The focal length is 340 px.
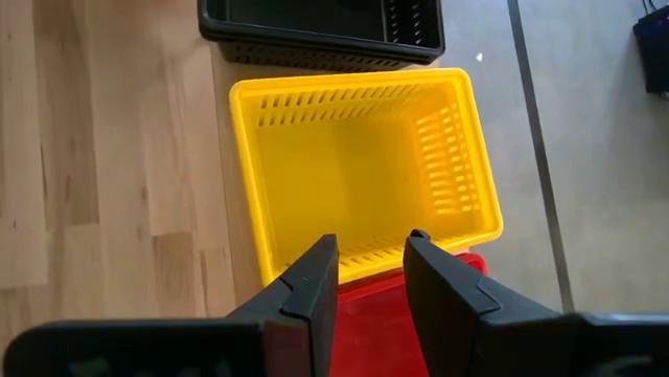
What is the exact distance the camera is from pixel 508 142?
5.269ft

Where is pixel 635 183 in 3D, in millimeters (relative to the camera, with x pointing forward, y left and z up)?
(1892, -1667, 34)

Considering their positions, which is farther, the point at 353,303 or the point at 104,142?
the point at 104,142

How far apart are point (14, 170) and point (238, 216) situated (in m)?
0.208

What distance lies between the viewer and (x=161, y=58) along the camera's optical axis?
1.208ft

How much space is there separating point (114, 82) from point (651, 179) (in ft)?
8.525

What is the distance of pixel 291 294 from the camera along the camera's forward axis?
0.065 m

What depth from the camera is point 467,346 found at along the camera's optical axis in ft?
0.213

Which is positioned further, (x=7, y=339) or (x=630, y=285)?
(x=630, y=285)

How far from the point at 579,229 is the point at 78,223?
6.607 ft

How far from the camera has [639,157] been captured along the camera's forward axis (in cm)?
193.5

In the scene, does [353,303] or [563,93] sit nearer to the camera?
[353,303]

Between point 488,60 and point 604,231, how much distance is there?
1088 mm

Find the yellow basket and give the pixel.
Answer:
(361, 173)

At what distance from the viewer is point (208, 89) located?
0.381m

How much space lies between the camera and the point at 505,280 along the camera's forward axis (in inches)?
59.07

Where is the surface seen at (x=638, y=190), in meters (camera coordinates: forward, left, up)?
(1.894, -1.687, -0.002)

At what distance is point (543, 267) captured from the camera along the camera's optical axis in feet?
5.192
